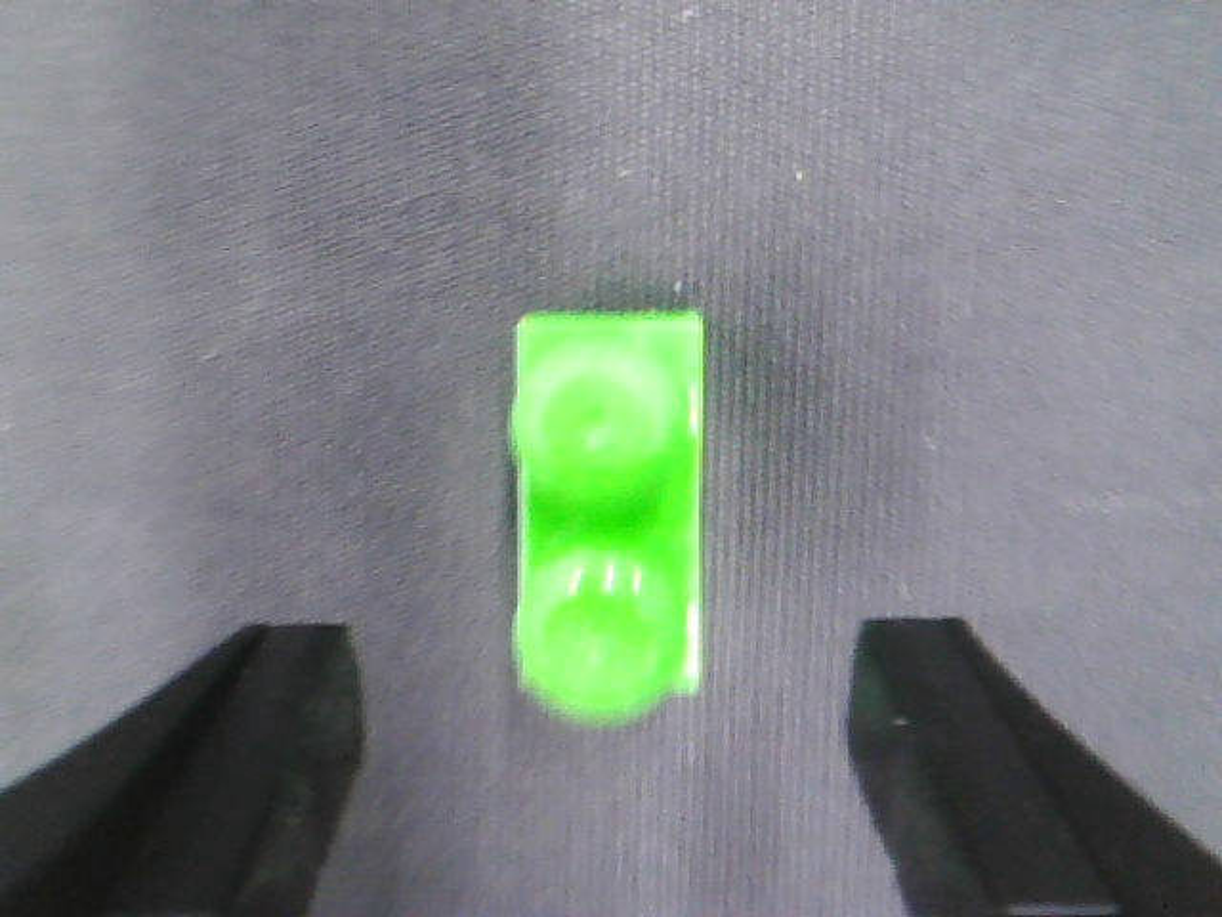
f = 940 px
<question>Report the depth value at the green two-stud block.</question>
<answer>5.6 inches.</answer>
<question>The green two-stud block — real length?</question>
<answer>2.5 inches.</answer>
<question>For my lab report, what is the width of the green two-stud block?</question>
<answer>1.1 inches.</answer>
